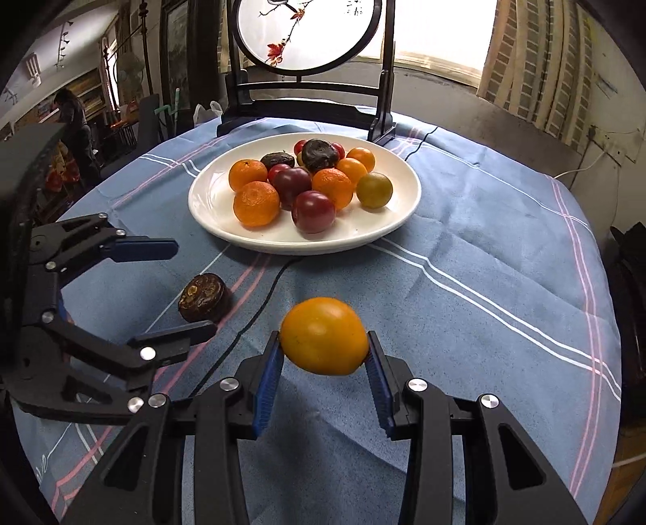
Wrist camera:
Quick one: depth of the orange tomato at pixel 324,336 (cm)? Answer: About 10.1 cm
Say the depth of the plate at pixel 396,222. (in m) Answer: About 0.194 m
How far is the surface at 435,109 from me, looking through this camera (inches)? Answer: About 31.0 in
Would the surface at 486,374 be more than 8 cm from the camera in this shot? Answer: Yep
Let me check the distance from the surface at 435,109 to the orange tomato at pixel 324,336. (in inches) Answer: About 42.9 in
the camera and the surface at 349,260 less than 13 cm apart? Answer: Nope
